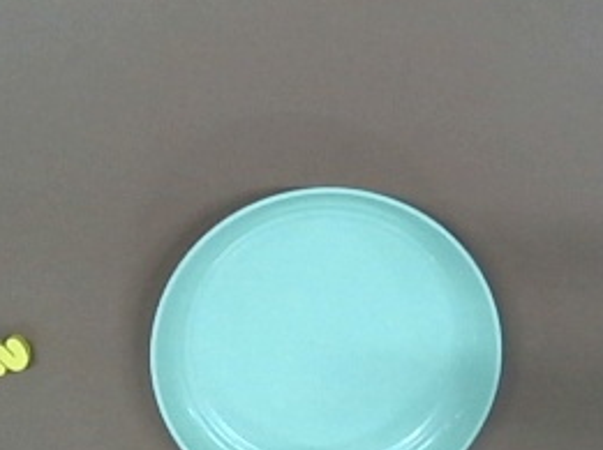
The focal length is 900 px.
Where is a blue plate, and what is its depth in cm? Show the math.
Location: (329, 324)
Opposite edges: (151, 353), (500, 353)
Span in pixels = 500 - 151 = 349 px
Physical span ~ 19.7 cm
Distance from the camera = focal length * physical span / span in pixels = 900 * 19.7 / 349 = 50.8 cm
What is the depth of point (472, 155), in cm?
50.5
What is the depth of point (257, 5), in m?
0.479
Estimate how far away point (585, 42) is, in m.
0.492
